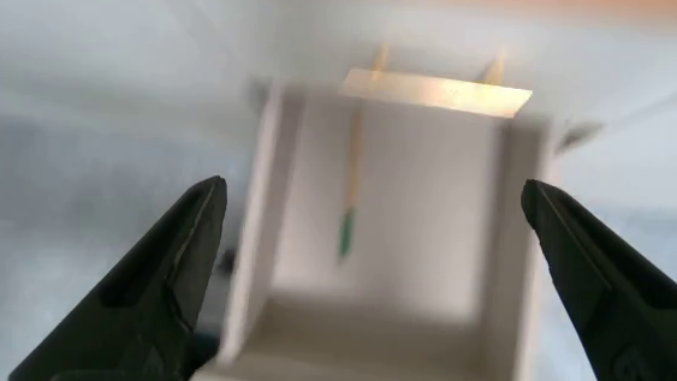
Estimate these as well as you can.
From the camera, the spot at (x=231, y=143) is more distant than the green-tipped chopstick near (x=350, y=183) by 25 centimetres.
From the camera, the drawer near (x=446, y=236) is more distant than the spot at (x=73, y=27) by 20 centimetres.
From the camera, the spot at (x=676, y=183) is more distant than the spot at (x=500, y=42) by 35 centimetres.
